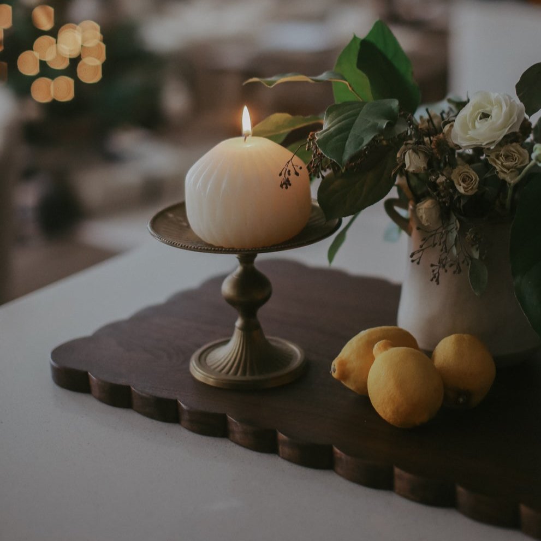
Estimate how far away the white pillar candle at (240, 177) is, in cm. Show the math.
Endpoints: (204, 154), (291, 238)
True size ≈ 10.8 cm
Apparent size = sqrt((291 - 204)^2 + (238 - 154)^2) = 121 px
Focal length ≈ 810 px
Depth = focal length * true size / apparent size = 810 * 10.8 / 121 = 72.3 cm
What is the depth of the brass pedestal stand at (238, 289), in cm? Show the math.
Endpoints: (148, 224), (340, 224)
True size ≈ 18.7 cm
Apparent size = 340 - 148 = 192 px
Depth = focal length * true size / apparent size = 810 * 18.7 / 192 = 78.9 cm
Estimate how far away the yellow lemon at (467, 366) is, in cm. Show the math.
Endpoints: (463, 333), (463, 408)
True size ≈ 6.5 cm
Apparent size = 408 - 333 = 75 px
Depth = focal length * true size / apparent size = 810 * 6.5 / 75 = 70.2 cm
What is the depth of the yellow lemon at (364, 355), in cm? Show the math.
Endpoints: (341, 383), (403, 329)
True size ≈ 7.4 cm
Apparent size = sqrt((403 - 341)^2 + (383 - 329)^2) = 82 px
Depth = focal length * true size / apparent size = 810 * 7.4 / 82 = 73.1 cm
